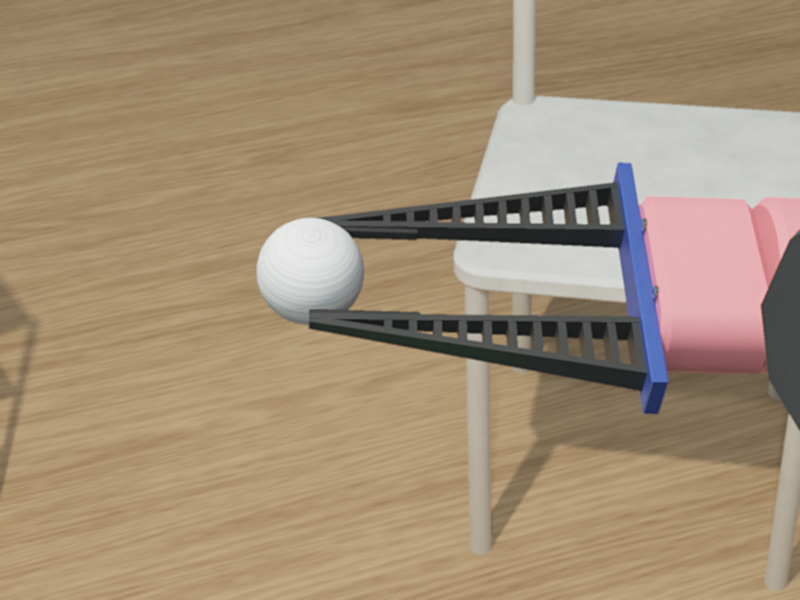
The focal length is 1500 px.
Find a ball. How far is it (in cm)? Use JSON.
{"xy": [309, 269], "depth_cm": 53.5}
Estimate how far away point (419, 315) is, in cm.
54.0
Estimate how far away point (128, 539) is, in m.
2.02
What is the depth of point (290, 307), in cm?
54.2
